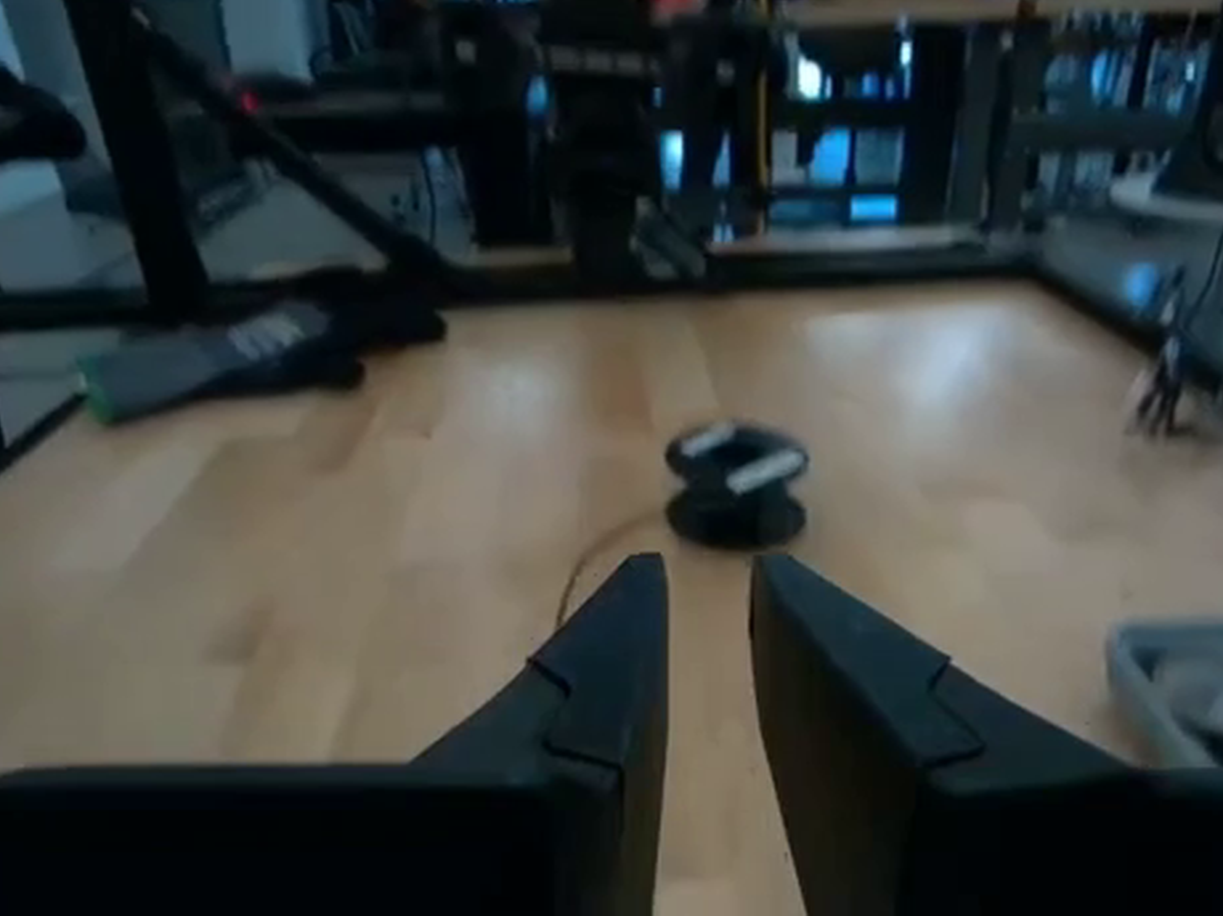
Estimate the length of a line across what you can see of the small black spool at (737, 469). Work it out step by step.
True size: about 6.2 cm
Edge pixels: (737, 423), (737, 548)
Size in pixels = 548 - 423 = 125 px
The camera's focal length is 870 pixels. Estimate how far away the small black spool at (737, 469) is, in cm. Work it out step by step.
Distance from the camera = focal length * true size / size in pixels = 870 * 6.2 / 125 = 43.2 cm
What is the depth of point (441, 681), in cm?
32.4
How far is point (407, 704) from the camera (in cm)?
31.4
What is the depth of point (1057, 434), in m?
0.49
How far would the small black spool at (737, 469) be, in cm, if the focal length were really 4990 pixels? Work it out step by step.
Distance from the camera = focal length * true size / size in pixels = 4990 * 6.2 / 125 = 247.5 cm
